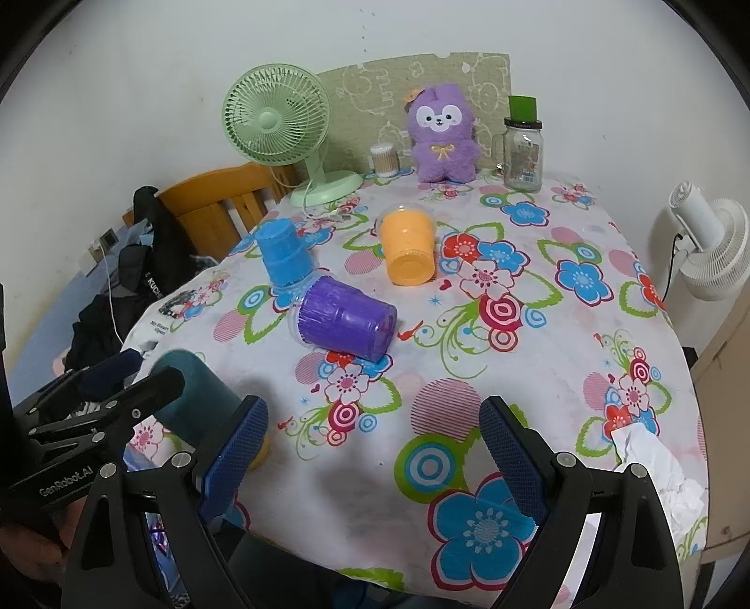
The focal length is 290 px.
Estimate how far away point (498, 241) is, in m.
0.364
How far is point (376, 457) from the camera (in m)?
0.207
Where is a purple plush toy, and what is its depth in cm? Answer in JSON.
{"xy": [441, 117], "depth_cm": 45.2}
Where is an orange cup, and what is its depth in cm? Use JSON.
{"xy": [404, 227], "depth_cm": 31.4}
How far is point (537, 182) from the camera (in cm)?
43.1
